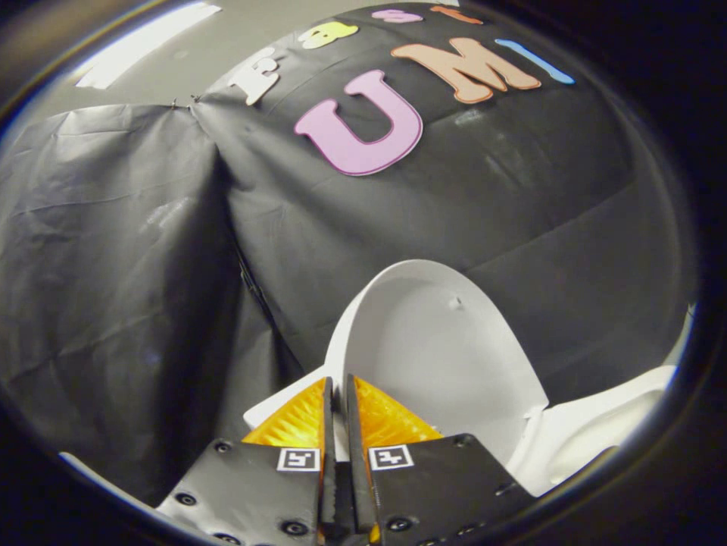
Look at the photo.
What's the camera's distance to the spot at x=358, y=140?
0.549 m.

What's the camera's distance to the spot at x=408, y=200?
0.549 m.

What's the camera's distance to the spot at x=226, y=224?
0.740 m.

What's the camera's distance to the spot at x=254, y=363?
0.643 m.

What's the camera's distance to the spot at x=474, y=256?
0.514 m.

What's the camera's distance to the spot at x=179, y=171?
0.576 m.

